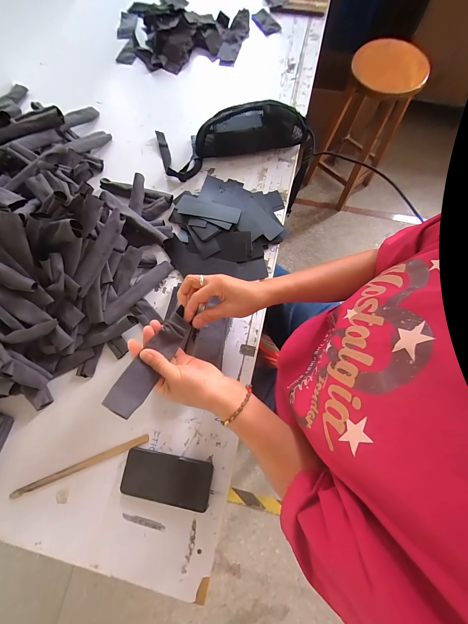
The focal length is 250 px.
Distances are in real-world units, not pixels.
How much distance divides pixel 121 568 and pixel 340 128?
1.792 m

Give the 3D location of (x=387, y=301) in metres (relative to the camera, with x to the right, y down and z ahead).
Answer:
(0.172, -0.012, 0.286)

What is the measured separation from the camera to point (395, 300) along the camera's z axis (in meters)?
0.277

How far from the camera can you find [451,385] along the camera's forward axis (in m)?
0.197

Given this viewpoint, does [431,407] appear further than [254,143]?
No

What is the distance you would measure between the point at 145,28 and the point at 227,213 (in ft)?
2.387

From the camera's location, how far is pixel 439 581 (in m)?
0.156

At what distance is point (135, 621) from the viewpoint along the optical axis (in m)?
1.042

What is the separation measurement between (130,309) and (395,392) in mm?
514

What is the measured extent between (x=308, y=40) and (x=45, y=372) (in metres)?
1.204

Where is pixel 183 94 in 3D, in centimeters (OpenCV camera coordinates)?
(-16.7, -72.4, 85.0)

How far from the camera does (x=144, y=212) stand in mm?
631

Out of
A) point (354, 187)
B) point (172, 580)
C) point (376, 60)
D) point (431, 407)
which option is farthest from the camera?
point (354, 187)

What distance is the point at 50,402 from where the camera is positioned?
520 millimetres

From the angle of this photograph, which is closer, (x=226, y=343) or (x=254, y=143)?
(x=226, y=343)

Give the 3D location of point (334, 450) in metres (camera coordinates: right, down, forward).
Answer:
(0.103, 0.141, 0.261)

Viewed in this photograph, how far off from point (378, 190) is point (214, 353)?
5.324 ft

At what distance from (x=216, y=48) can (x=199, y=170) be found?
46.7 cm

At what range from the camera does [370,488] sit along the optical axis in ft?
0.691

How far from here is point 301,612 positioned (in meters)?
1.056

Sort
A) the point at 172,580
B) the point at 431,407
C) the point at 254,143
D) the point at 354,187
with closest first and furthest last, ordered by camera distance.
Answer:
1. the point at 431,407
2. the point at 172,580
3. the point at 254,143
4. the point at 354,187

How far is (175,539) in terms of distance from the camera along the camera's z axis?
0.456 meters

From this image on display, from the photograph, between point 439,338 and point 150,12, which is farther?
point 150,12
